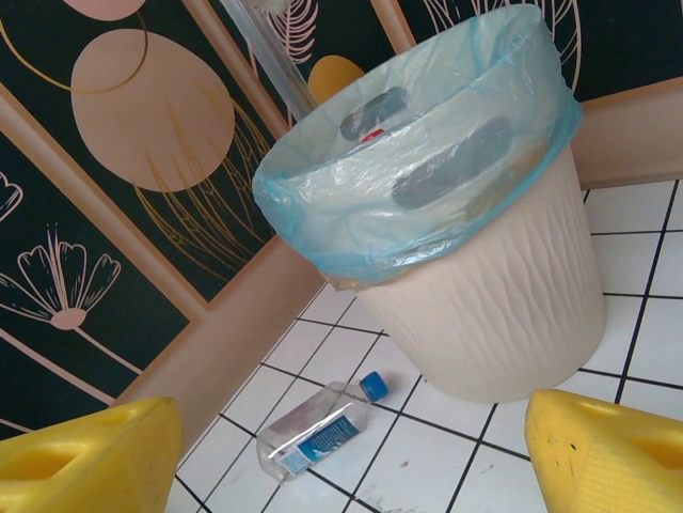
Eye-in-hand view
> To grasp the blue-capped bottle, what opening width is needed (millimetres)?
63 millimetres
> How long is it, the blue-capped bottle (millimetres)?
163 millimetres
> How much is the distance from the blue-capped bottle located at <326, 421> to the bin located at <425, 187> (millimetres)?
305 millimetres
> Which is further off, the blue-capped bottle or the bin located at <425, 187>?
the blue-capped bottle
